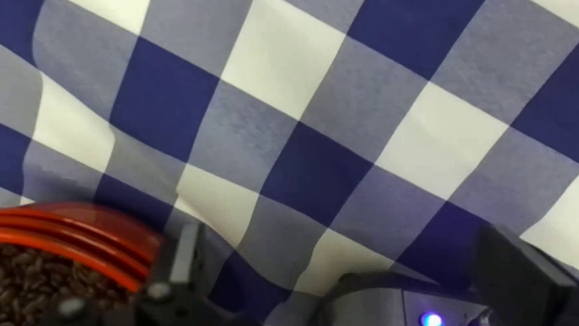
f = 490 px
Between the spot at pixel (36, 280) and the spot at pixel (168, 22), what's closest to the camera?
A: the spot at pixel (168, 22)
B: the spot at pixel (36, 280)
A
Looking at this photo, what's the depth of the toaster located at (371, 313)?
A: 131 millimeters
B: 236 millimeters
B
For the log: distance between the spot at pixel (36, 280) and the toaster located at (371, 313)?
A: 278 millimeters
B: 176 millimeters
B
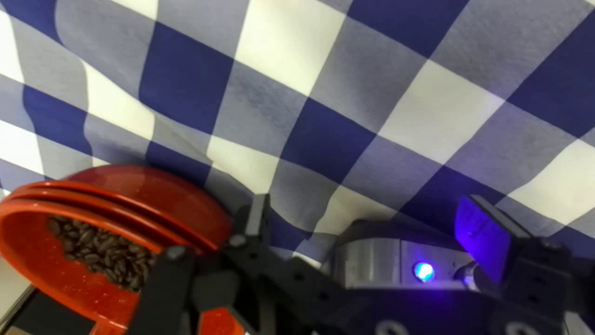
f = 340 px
Between the button located at (423, 271) and the spot at pixel (574, 135), what's closest to the camera?
A: the button located at (423, 271)
B: the spot at pixel (574, 135)
B
Looking at this photo, what's the depth of the spot at pixel (122, 123)?
A: 138 millimeters
B: 210 millimeters
B
For the log: distance between the spot at pixel (474, 168) and the spot at pixel (466, 101)?
A: 76 millimeters
B: 41 millimeters
C: 12 millimeters
D: 22 millimeters
B
